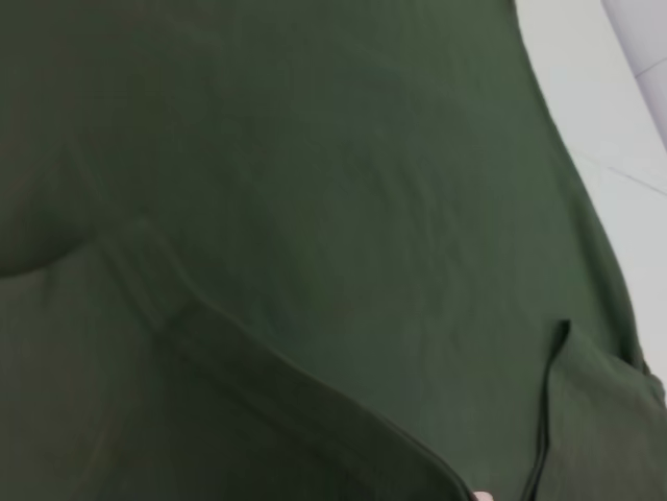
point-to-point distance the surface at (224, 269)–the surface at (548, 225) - 31.2 cm
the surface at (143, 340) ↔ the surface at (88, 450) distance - 4.1 cm
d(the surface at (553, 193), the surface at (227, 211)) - 33.7 cm
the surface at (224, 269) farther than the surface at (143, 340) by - 3.9 cm
